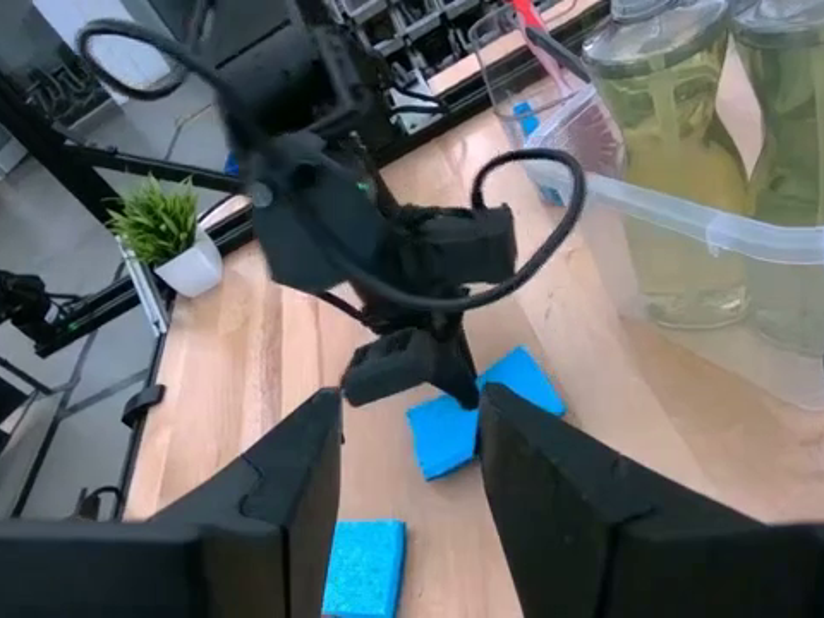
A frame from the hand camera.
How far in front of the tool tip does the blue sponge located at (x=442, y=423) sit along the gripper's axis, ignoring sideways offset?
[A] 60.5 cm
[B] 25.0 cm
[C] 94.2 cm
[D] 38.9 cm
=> [B]
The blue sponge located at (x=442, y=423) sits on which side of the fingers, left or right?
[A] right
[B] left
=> [A]
